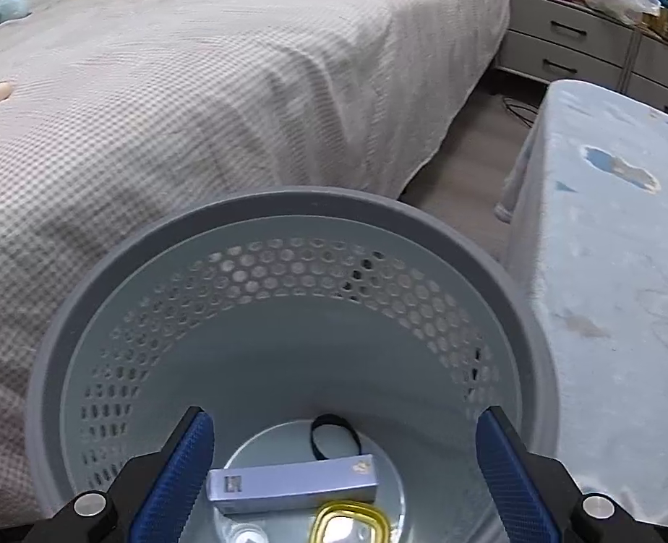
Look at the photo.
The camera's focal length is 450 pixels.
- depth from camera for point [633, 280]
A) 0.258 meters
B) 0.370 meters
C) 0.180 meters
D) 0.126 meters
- A)
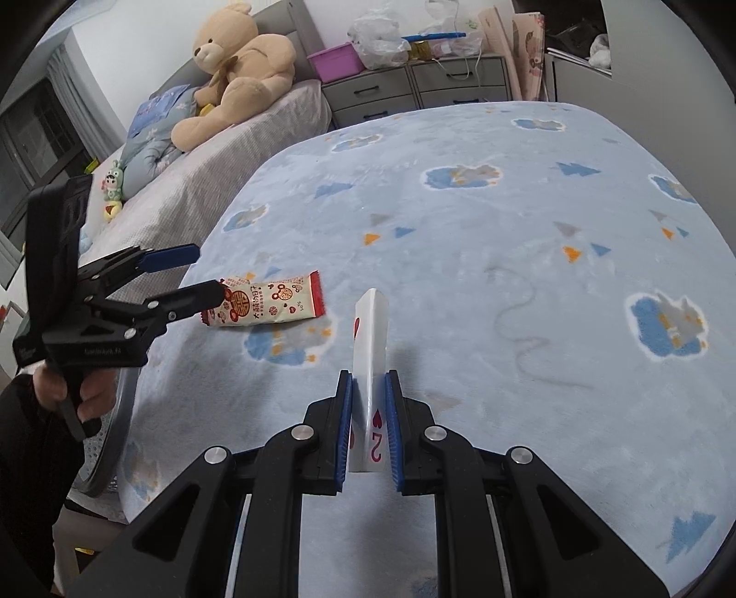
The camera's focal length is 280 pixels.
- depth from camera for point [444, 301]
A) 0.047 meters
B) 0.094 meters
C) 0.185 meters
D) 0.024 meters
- C)
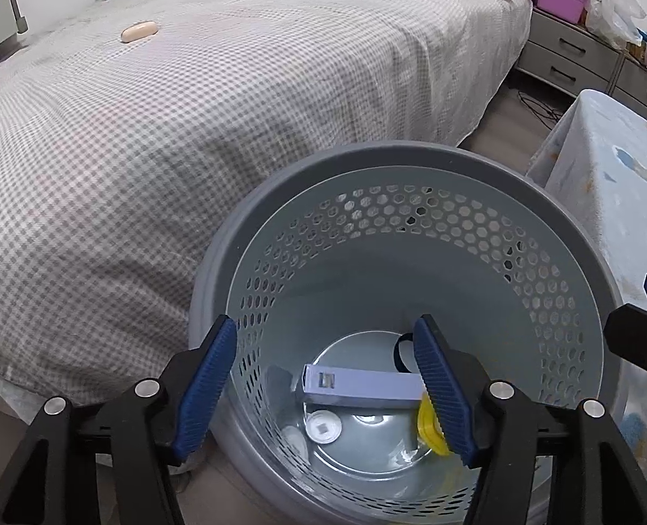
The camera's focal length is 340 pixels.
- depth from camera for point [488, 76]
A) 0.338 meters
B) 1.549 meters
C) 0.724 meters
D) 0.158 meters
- C)
